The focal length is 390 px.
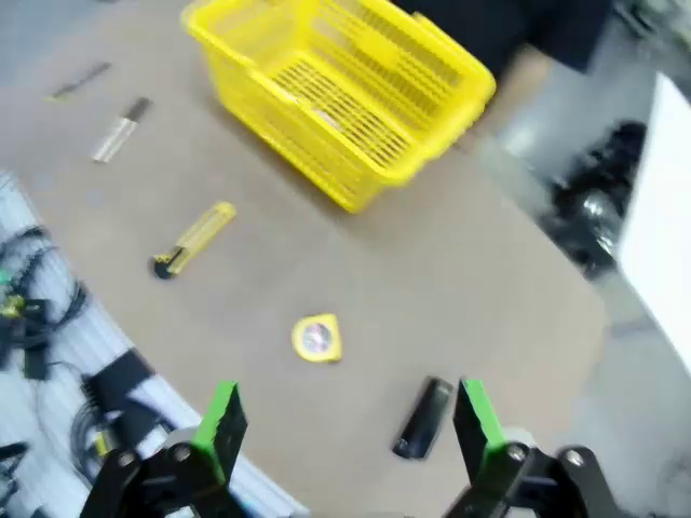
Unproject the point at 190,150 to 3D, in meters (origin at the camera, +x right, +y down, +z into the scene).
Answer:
(-0.239, -0.182, 0.556)

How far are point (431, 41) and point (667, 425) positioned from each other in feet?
8.151

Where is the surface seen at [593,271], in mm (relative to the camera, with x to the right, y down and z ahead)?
(1091, 13, 1492)

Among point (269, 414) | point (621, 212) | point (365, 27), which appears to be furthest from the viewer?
point (621, 212)

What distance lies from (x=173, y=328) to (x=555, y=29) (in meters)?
0.780

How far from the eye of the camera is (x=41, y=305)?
22.31 inches

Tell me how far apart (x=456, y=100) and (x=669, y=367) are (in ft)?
7.693

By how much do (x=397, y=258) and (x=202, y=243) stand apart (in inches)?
11.07

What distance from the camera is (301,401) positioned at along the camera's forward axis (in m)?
0.494

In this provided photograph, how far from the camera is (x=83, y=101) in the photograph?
54.0cm

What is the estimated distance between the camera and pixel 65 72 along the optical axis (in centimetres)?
54.6

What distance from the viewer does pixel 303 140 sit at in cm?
45.9

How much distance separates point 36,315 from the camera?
556mm

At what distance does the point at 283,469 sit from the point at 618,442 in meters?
1.951

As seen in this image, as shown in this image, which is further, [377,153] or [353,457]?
[377,153]

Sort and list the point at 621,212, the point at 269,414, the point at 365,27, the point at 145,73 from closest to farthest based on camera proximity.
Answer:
the point at 269,414
the point at 365,27
the point at 145,73
the point at 621,212

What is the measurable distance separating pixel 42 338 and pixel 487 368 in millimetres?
744

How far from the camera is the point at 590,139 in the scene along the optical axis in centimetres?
209.3

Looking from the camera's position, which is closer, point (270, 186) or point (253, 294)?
point (253, 294)

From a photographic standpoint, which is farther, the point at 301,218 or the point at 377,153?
the point at 377,153

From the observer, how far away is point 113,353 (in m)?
0.587

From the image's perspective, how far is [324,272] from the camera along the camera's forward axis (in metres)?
0.547

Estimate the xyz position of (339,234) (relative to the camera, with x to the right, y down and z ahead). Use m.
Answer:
(-0.008, -0.049, 0.567)
